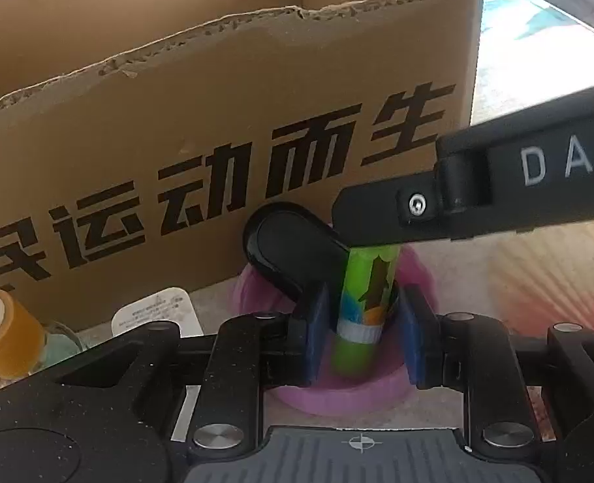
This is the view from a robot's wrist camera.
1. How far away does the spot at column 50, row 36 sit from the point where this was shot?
11.0 inches
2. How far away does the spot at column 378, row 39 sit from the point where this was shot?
5.5 inches
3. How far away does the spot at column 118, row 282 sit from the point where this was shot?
7.0 inches
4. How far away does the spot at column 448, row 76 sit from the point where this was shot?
6.3 inches
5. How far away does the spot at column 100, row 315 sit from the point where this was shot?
7.5 inches
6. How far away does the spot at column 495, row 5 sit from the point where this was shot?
13.2 inches
